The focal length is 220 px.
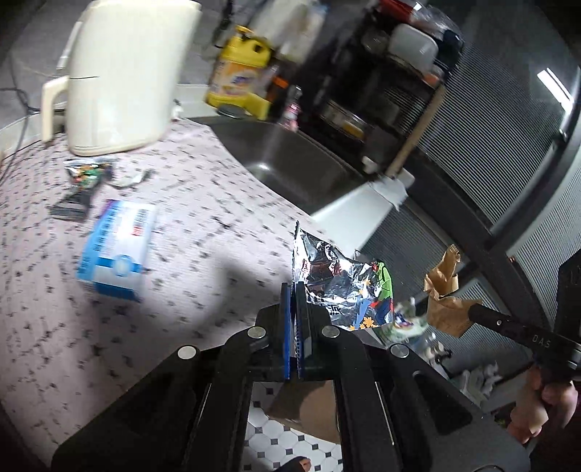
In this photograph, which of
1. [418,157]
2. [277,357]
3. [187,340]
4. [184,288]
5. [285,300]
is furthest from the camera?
[418,157]

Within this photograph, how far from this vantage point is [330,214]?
374mm

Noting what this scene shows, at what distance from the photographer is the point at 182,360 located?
6.1cm

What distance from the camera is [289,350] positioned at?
7.3 centimetres

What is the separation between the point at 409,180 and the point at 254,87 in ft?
1.939

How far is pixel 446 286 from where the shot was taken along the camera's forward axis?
0.216 metres

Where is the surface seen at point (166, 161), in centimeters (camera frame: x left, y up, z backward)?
(19.1, 11.0, -29.4)

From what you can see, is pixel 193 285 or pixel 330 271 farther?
pixel 193 285

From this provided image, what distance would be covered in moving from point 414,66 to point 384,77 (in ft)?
0.803

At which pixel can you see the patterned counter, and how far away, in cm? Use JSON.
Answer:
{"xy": [189, 232], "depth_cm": 23.6}

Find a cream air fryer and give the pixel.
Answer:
(120, 76)

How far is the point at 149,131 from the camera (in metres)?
0.276

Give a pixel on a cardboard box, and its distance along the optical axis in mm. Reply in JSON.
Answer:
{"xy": [309, 410], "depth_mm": 478}

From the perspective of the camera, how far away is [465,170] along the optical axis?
0.591 meters

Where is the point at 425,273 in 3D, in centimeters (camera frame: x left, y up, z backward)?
(-55.9, -16.8, -79.5)

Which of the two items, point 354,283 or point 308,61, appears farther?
point 308,61

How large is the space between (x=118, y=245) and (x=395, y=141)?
596 millimetres

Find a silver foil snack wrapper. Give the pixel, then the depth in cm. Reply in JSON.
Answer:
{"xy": [341, 286], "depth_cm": 13.5}

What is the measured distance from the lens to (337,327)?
0.081 m

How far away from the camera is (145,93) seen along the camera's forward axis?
0.731ft

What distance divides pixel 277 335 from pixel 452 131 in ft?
2.778

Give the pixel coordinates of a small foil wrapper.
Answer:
(85, 178)
